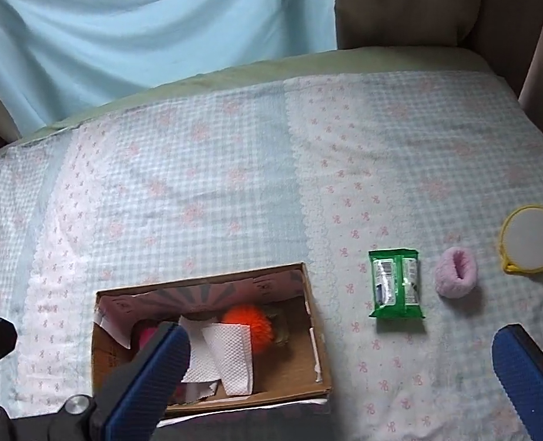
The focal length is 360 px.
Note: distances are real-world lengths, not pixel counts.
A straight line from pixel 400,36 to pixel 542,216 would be sixty-three centimetres long.
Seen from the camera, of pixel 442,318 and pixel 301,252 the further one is pixel 301,252.
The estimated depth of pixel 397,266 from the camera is fifty-one centimetres.
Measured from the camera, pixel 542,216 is forty-five centimetres away.
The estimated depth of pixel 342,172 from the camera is sixty-four centimetres.
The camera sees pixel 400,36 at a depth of eighty-three centimetres.
